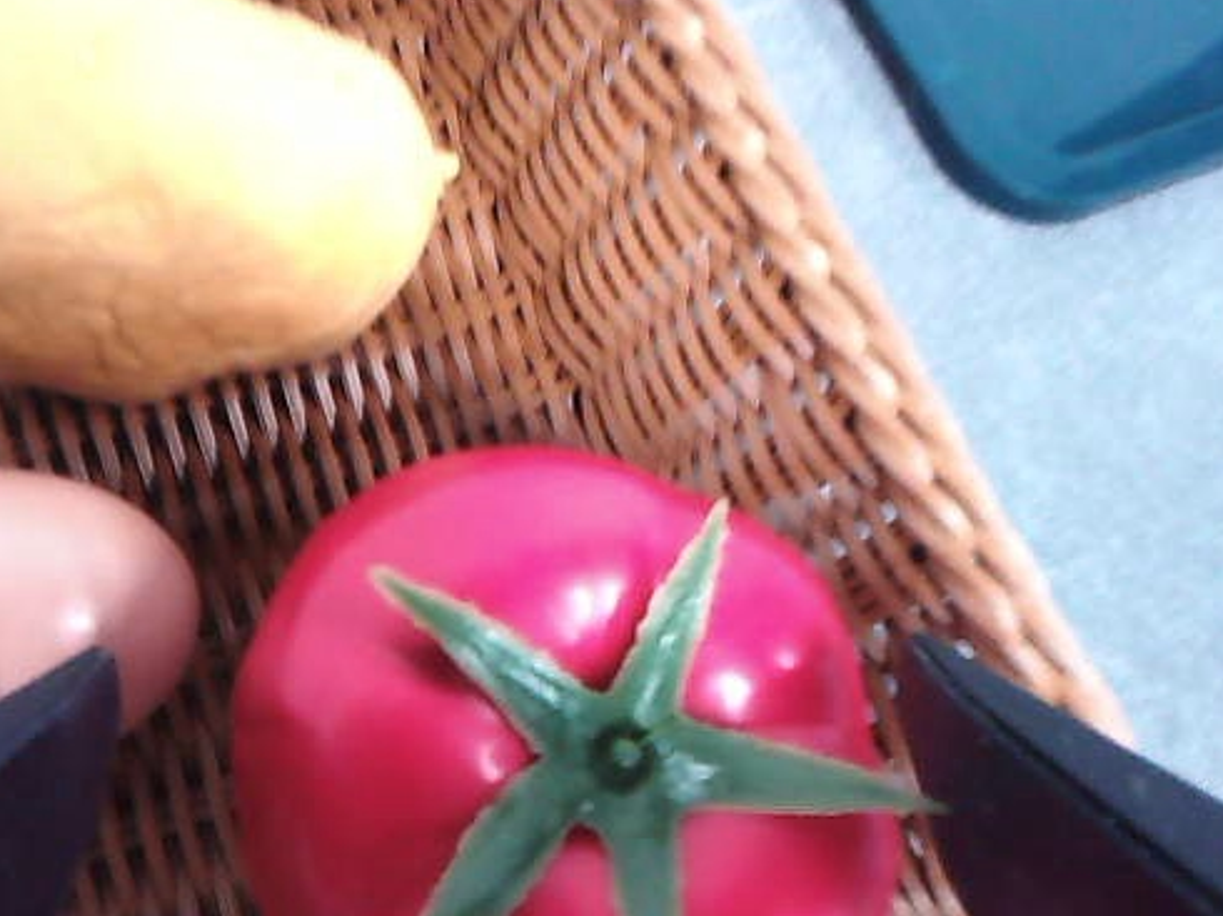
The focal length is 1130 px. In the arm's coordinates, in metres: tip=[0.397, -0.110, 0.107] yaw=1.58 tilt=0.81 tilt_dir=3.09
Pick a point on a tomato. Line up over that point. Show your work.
Tomato: pixel (557, 737)
Where the gripper would land: (522, 672)
Gap right in the picture ≈ 0.003 m
Gap up in the picture ≈ -0.008 m
Picture right, in the arm's axes = (cos(yaw), sin(yaw)) = (cos(1.58), sin(1.58)) = (-0.009, 1.000)
Picture up, in the arm's axes = (-sin(yaw), cos(yaw)) = (-1.000, -0.009)
Move = gap right · picture right + gap up · picture up = 0.003 · (-0.009, 1.000) + (-0.008) · (-1.000, -0.009) = (0.008, 0.003) m
Goal = tip + move = (0.397, -0.110) + (0.008, 0.003) = (0.405, -0.107) m
Distance to move = √(0.008² + 0.003²) = 0.009 m
Already lined up (within 0.02 m)? 0.009 < 0.02, so yes
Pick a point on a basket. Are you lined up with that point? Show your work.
Basket: pixel (695, 278)
Where the gripper would land: (522, 672)
Gap right in the picture ≈ 0.030 m
Gap up in the picture ≈ 0.069 m
Picture right, in the arm's axes = (cos(yaw), sin(yaw)) = (cos(1.58), sin(1.58)) = (-0.009, 1.000)
Picture up, in the arm's axes = (-sin(yaw), cos(yaw)) = (-1.000, -0.009)
Move = gap right · picture right + gap up · picture up = 0.030 · (-0.009, 1.000) + 0.069 · (-1.000, -0.009) = (-0.069, 0.029) m
Goal = tip + move = (0.397, -0.110) + (-0.069, 0.029) = (0.328, -0.081) m
Distance to move = √((-0.069)² + 0.029²) = 0.075 m
Lined up (within 0.02 m)? 0.075 ≥ 0.02, so no
